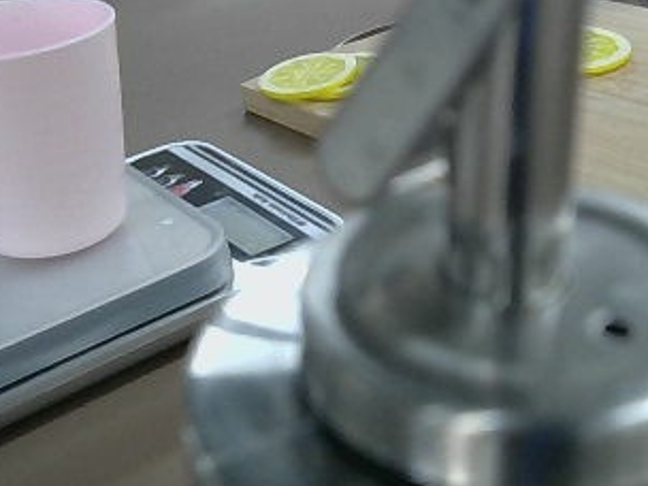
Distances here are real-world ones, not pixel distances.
How far off is the point at <382, 465> from the point at <269, 58>? Reply in plain English. Answer: From the point at <269, 58> to the point at <382, 465> it is 58.2 centimetres.
Report the depth value at the point at <382, 465>. Reply in plain English. Answer: Seen from the camera, the point at <382, 465> lies at a depth of 11.2 centimetres.
From the camera, how far is the point at <269, 58>? Reply in plain English. Answer: The point at <269, 58> is at a depth of 67.2 centimetres.
Judge whether the point at <565, 363> lies more than 8.5 centimetres away from the camera. (yes/no) Answer: yes
